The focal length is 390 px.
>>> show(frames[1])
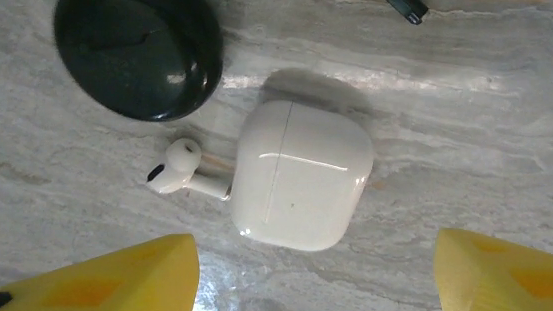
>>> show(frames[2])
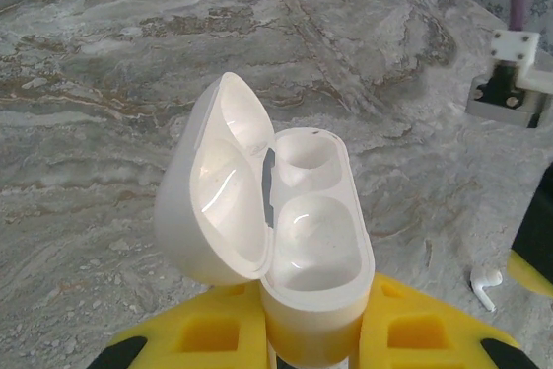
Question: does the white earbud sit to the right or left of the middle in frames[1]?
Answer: left

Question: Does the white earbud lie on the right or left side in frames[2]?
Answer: right

